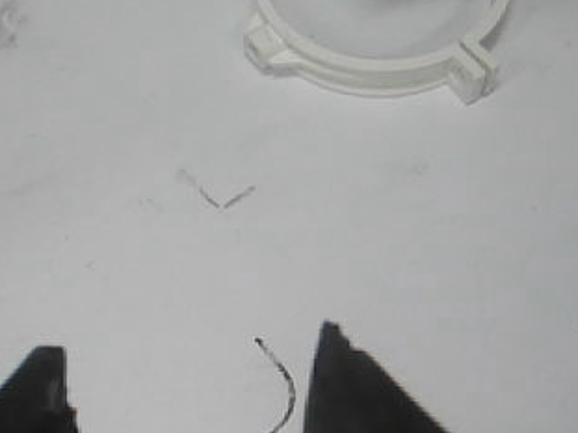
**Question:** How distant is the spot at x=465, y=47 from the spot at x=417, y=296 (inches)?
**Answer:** 4.6 inches

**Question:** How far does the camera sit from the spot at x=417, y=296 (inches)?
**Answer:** 14.8 inches

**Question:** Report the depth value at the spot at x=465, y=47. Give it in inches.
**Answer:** 16.2 inches

